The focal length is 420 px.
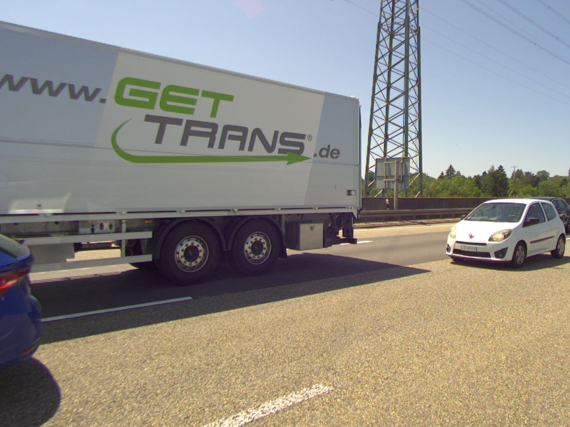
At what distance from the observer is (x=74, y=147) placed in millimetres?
6355

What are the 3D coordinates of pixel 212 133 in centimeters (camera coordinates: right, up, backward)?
(-123, 133, -739)

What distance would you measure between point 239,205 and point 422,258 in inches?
192

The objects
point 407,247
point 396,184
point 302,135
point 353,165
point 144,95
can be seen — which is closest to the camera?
point 144,95

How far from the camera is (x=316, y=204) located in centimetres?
877

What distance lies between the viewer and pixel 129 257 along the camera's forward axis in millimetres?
8023

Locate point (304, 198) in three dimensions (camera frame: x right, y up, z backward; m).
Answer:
(0.41, 0.29, -8.65)

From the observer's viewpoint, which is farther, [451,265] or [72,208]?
[451,265]

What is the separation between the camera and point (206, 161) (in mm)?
7388

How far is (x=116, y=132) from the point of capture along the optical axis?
21.3 feet

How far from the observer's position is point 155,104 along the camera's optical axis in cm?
685

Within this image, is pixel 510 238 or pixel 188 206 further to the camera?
pixel 510 238

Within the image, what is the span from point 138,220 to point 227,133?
2.05 metres

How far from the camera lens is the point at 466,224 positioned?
9.44 metres

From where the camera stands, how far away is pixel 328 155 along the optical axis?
8955mm

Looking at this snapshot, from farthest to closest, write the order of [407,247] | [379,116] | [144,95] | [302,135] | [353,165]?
[379,116], [407,247], [353,165], [302,135], [144,95]

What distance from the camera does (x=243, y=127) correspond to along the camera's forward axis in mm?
7730

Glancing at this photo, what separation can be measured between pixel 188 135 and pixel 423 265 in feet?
18.0

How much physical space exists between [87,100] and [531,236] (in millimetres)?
8951

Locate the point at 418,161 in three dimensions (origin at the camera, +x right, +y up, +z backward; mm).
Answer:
(19681, 7416, -60743)

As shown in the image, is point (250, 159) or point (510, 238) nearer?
point (250, 159)

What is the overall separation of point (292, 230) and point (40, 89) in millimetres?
4961

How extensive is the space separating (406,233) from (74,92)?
1334cm
